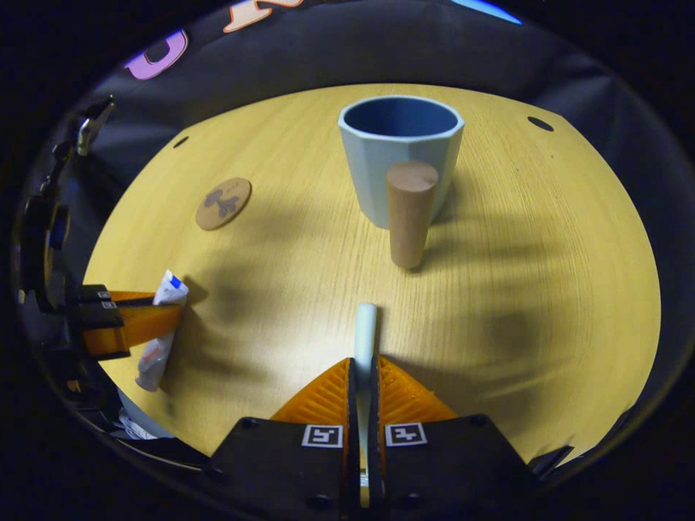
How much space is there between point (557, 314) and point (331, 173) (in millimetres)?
281

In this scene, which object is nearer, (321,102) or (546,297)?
(546,297)

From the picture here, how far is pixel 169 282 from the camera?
18.3 cm

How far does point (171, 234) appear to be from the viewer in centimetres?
26.0

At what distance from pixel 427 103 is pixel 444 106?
1.5cm

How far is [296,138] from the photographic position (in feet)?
0.960

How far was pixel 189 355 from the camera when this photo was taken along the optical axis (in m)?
0.180

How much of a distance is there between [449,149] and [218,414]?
312 millimetres

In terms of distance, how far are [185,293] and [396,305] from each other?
20.7cm

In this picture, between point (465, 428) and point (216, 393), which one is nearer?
point (465, 428)

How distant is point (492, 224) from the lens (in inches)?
7.12

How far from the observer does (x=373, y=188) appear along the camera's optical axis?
15.2 cm

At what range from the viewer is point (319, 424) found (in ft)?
0.226

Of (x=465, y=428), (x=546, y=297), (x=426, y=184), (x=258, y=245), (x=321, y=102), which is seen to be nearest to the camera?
(x=465, y=428)

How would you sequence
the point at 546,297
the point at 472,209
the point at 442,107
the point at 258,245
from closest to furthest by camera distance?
the point at 442,107
the point at 546,297
the point at 472,209
the point at 258,245

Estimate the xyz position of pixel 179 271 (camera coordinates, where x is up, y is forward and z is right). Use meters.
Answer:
(-0.014, 0.228, -0.207)

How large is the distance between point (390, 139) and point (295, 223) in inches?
5.50

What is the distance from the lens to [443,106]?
118mm

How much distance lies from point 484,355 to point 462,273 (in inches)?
3.02

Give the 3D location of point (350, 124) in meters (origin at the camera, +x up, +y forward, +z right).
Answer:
(0.107, 0.135, 0.000)

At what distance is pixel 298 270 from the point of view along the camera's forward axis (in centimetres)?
19.7

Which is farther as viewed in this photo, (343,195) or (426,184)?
(343,195)

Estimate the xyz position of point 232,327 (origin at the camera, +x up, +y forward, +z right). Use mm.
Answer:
(-68, 185, -106)
